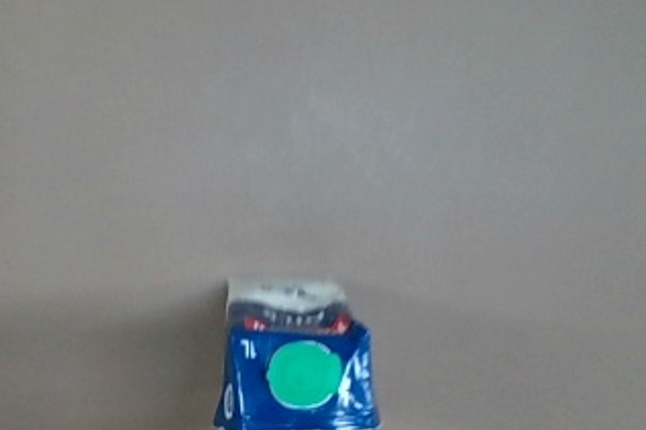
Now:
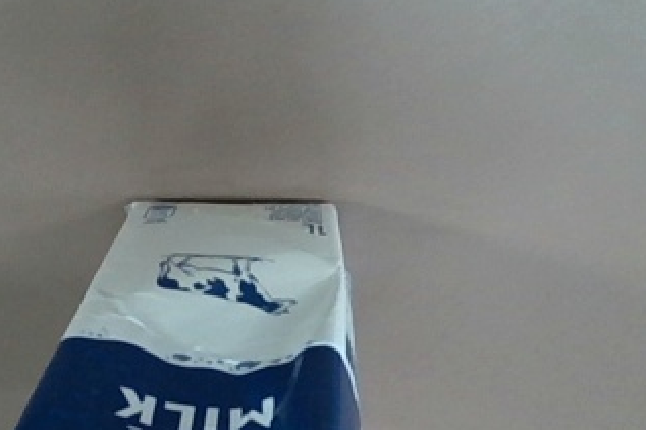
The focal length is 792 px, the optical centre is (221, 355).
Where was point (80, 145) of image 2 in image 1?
[177, 276]
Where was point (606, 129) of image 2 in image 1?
[429, 256]
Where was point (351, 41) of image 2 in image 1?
[307, 222]
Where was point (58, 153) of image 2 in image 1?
[166, 281]
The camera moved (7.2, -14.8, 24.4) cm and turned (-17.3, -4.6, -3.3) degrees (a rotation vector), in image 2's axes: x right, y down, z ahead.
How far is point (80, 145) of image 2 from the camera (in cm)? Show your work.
Match in image 1: (177, 276)
Lens distortion: small
Corrected for the turn = (177, 276) rotated by (17.3, 4.6, 3.3) degrees = (252, 18)
Disparity in x = 252 − 80 = 172 px
Pixels from centre = 252 − 221 = 31 px
Depth = (focal length × move right − pixels from centre × move ahead) / disparity = (792 × 7.2 − 31 × 24.4) / 172 = (5702.4 − 756.4) / 172 = 4946 / 172 = 28.8 cm
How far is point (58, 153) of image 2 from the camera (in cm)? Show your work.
Match in image 1: (166, 281)
Lens distortion: small
Corrected for the turn = (166, 281) rotated by (17.3, 4.6, 3.3) degrees = (240, 24)
Disparity in x = 240 − 58 = 182 px
Pixels from centre = 240 − 221 = 19 px
Depth = (focal length × move right − pixels from centre × move ahead) / disparity = (792 × 7.2 − 19 × 24.4) / 182 = (5702.4 − 463.6) / 182 = 5238.8 / 182 = 28.8 cm
